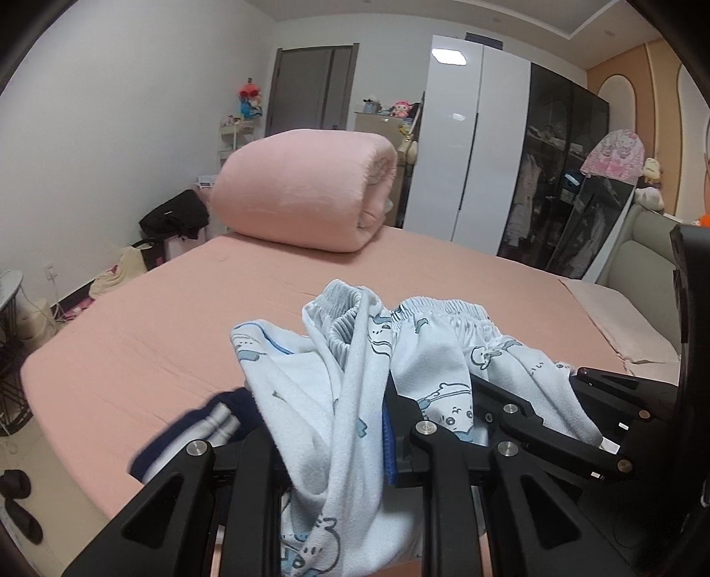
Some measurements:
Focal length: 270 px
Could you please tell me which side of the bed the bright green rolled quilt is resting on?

The rolled quilt is pink, at the far side.

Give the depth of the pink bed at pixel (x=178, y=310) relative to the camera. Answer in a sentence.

The depth is 476 millimetres.

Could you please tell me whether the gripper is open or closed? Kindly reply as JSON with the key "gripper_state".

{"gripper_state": "closed"}

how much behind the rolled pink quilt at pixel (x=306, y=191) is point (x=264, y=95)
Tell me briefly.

Just about 1387 millimetres.

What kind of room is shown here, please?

A bedroom.

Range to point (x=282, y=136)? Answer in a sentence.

I'd say 782 millimetres.

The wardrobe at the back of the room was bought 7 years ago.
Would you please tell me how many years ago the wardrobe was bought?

7 years ago.

